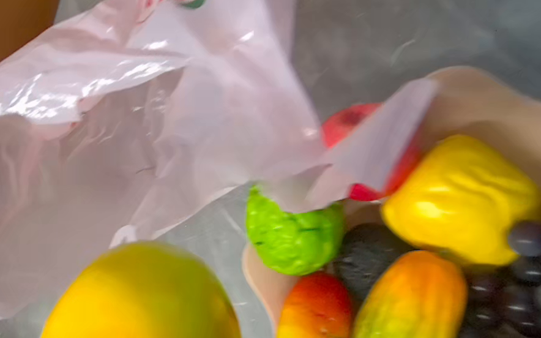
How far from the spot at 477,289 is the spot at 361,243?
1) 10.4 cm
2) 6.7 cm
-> 2
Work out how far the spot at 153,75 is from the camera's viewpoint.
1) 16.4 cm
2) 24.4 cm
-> 2
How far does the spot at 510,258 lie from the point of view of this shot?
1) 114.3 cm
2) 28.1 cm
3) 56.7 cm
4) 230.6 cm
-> 2
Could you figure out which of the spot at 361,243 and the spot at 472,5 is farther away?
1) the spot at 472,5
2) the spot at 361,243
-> 1
